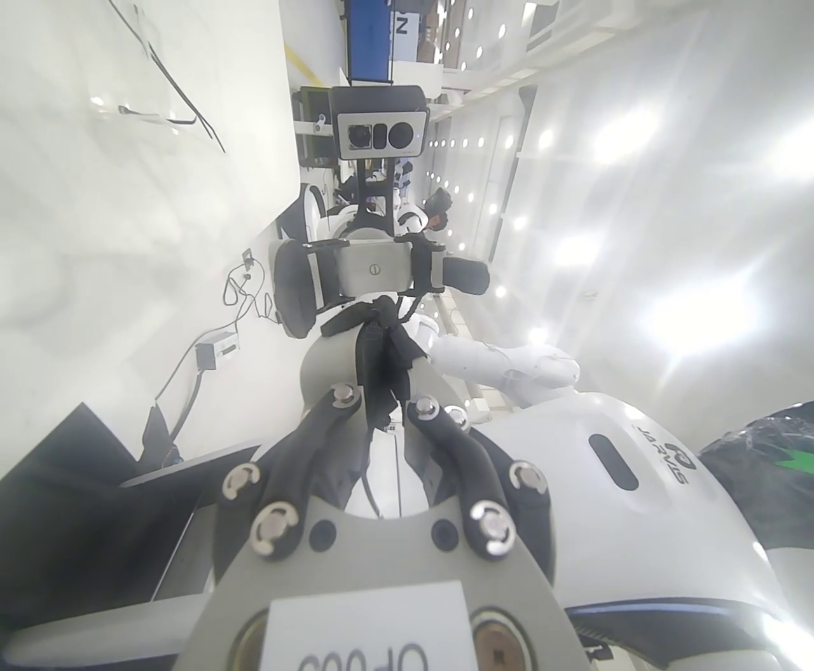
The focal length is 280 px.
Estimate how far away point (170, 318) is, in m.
0.256
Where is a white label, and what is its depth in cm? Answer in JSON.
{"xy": [416, 628], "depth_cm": 4.7}
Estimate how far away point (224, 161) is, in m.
0.341
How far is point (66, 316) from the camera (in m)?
0.170
